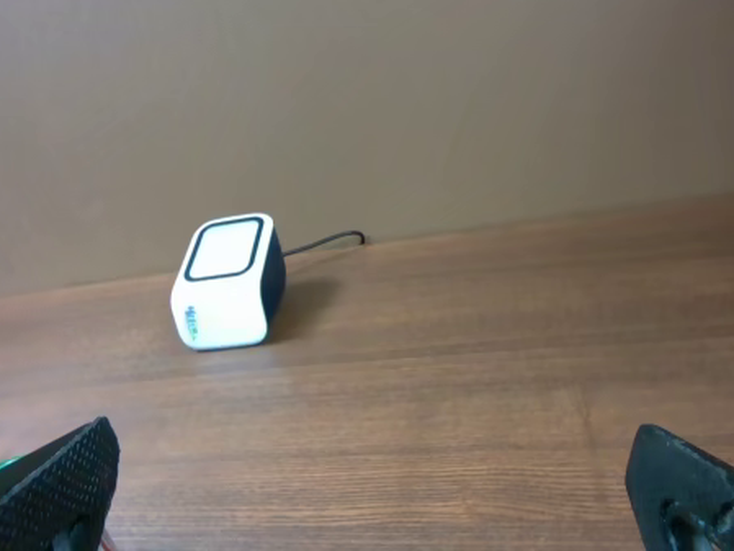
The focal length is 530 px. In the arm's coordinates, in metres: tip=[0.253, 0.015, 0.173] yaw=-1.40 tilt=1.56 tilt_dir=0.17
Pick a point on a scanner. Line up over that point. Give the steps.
Scanner: pixel (228, 282)
Spot straight below the gripper: below the image
Offset right in the image ≈ -0.161 m
Offset up in the image ≈ 0.357 m
Image right, in the arm's axes = (cos(yaw), sin(yaw)) = (cos(-1.40), sin(-1.40)) = (0.170, -0.985)
Image up, in the arm's axes = (-sin(yaw), cos(yaw)) = (0.985, 0.170)
Move = offset right × image right + offset up × image up = -0.161 × (0.170, -0.985) + 0.357 × (0.985, 0.170) = (0.324, 0.219) m
Goal = tip + move = (0.253, 0.015) + (0.324, 0.219) = (0.577, 0.234) m
Distance to move = √(0.324² + 0.219²) = 0.391 m
Already lined up (within 0.02 m)? 0.391 ≥ 0.02, so no
